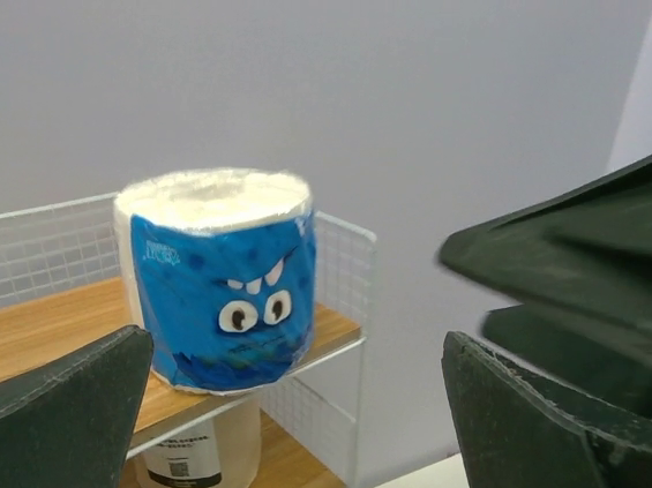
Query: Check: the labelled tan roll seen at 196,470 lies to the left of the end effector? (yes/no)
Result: Yes.
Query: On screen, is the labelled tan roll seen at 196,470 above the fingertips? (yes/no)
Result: No.
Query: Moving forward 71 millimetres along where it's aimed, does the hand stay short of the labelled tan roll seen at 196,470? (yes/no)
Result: No.
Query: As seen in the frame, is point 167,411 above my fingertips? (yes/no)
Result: No.
